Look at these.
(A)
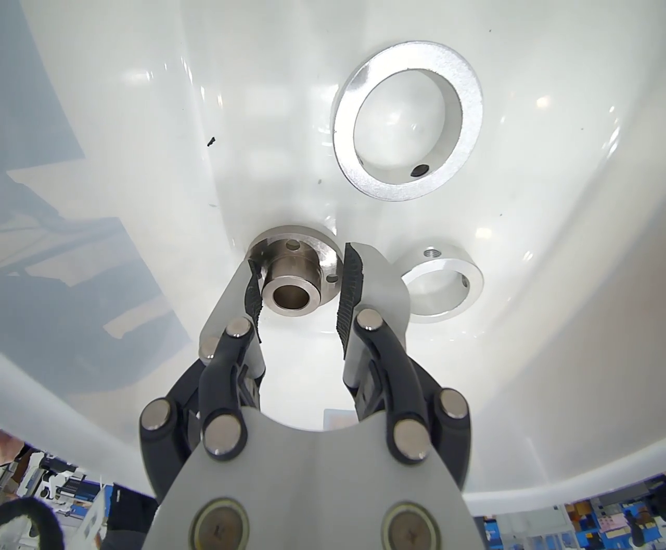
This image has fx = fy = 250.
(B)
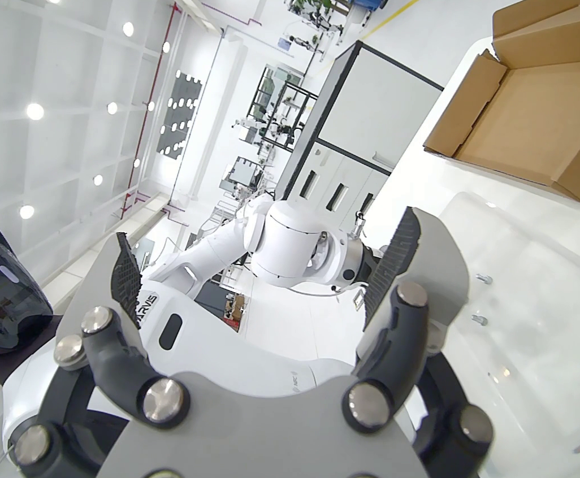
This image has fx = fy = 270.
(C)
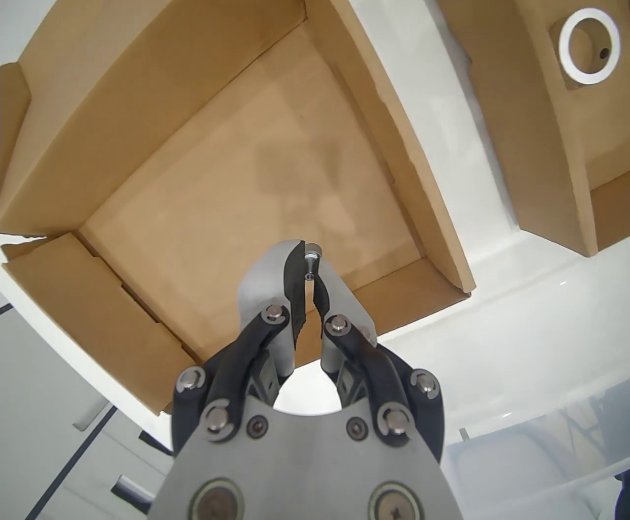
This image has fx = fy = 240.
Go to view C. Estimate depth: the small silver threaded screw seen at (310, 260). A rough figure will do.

0.13 m

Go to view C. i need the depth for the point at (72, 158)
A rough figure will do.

0.16 m

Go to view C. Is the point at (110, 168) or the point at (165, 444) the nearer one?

The point at (110, 168)

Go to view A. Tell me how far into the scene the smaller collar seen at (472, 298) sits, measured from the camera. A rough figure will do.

0.14 m

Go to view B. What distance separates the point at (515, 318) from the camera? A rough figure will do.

0.37 m

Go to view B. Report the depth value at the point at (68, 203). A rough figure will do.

4.11 m

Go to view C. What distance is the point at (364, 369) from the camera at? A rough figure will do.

0.07 m

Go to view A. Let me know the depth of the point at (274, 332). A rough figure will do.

0.19 m

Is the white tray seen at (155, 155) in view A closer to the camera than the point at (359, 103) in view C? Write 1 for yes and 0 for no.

1

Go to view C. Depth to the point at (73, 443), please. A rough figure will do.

0.51 m

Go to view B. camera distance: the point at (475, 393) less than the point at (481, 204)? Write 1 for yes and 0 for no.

1

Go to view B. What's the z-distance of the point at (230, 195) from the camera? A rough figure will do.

5.61 m

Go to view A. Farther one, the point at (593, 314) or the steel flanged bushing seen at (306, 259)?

The point at (593, 314)

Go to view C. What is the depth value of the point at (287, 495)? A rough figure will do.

0.05 m

